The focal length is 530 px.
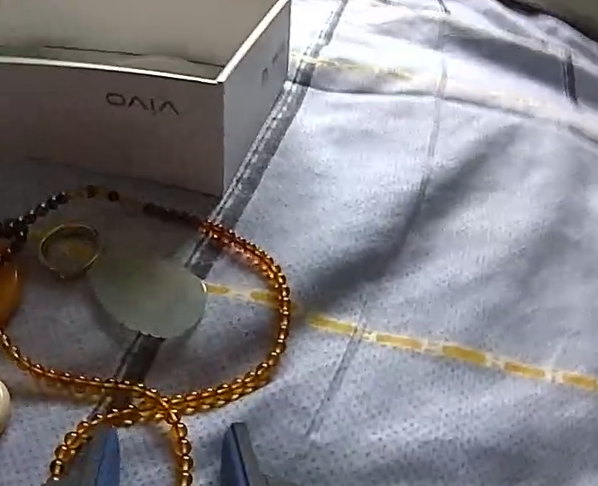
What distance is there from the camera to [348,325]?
154 millimetres

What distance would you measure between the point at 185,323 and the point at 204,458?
0.129 ft

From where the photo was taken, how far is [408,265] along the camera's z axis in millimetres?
174

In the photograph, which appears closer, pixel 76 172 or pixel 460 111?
pixel 76 172

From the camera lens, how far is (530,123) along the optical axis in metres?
0.234

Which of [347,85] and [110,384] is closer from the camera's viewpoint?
[110,384]

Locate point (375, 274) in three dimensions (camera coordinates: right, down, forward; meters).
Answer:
(0.025, 0.010, 0.169)

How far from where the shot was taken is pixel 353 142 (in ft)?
0.711

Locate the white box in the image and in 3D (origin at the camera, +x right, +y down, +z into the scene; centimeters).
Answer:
[71,94], at (-7.5, -5.3, 16.4)

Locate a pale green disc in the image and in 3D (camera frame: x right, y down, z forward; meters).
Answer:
(152, 295), at (-0.042, 0.015, 0.148)

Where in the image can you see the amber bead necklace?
(259, 300)

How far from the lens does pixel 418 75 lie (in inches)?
10.23

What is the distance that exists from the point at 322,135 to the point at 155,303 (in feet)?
0.359

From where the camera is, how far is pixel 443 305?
0.532 feet

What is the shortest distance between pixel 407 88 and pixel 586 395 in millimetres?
165

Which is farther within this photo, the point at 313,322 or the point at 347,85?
the point at 347,85

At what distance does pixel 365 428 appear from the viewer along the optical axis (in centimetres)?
13.0

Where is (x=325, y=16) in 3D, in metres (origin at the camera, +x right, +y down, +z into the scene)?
(0.026, -0.157, 0.345)

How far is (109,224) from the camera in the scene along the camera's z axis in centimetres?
16.9

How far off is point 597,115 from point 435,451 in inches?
10.28

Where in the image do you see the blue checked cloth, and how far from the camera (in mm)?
(471, 231), 187 mm
